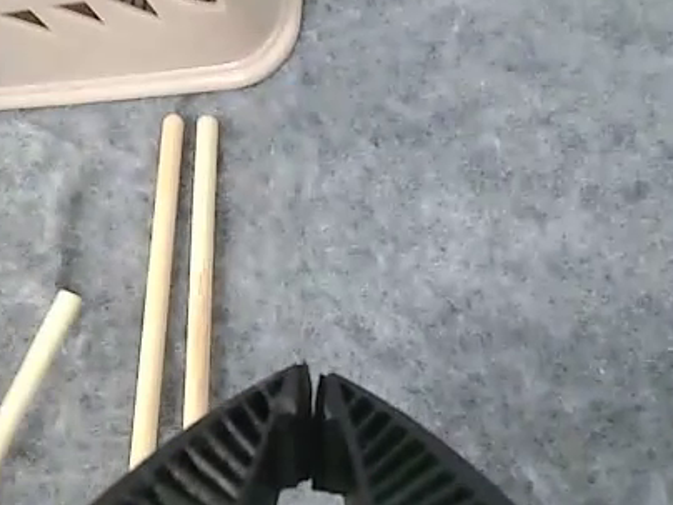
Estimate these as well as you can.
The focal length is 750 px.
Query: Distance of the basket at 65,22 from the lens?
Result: 19.3 cm
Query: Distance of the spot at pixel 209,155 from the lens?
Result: 20.2 cm
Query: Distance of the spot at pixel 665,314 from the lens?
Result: 15.8 cm
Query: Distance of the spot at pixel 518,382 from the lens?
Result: 16.2 cm
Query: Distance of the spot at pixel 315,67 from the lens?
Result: 20.7 cm
